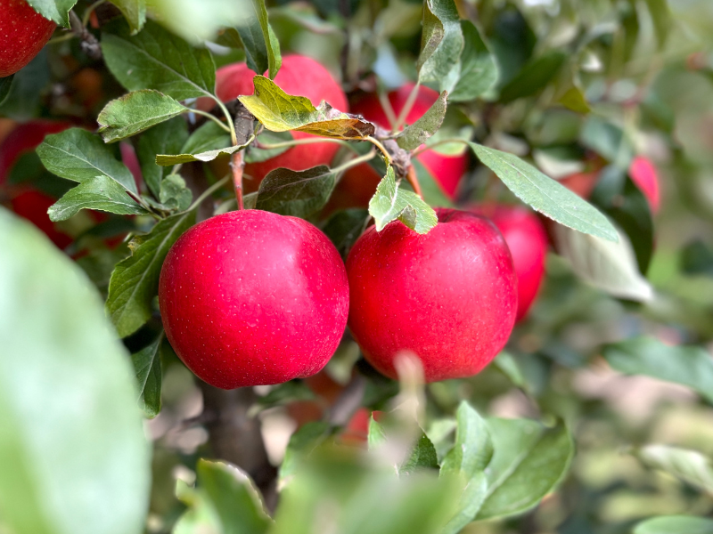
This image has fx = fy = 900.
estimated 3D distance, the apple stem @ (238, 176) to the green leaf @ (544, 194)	122 mm
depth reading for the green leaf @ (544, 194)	351 mm
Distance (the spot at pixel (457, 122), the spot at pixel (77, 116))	202 mm
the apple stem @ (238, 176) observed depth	363 mm
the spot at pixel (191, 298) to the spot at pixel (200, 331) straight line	13 mm
